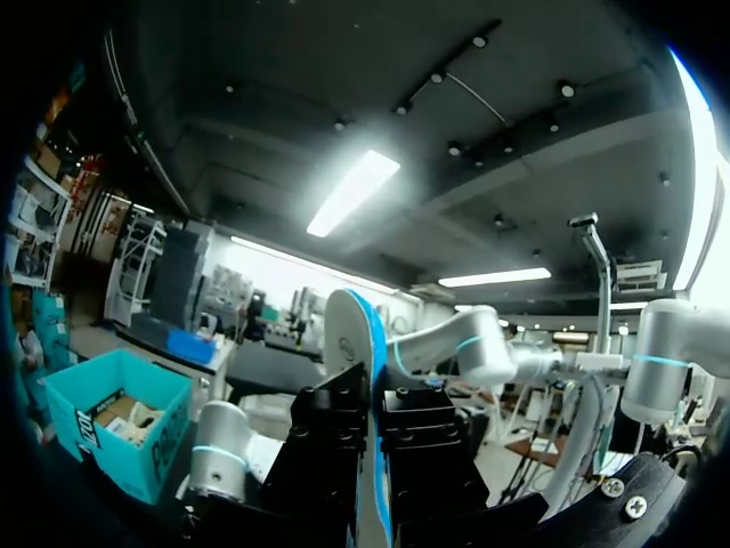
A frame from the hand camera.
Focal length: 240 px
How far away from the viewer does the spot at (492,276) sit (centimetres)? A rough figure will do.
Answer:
Maybe 370 cm.
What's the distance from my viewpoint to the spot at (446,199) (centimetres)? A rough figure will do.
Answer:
About 247 cm.
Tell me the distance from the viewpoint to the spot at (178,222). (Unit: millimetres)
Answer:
That's 3927 mm.
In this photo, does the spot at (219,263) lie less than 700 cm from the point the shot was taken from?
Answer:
yes
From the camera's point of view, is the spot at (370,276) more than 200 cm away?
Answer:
yes
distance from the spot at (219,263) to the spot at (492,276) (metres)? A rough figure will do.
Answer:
About 5.23 m, straight-line.
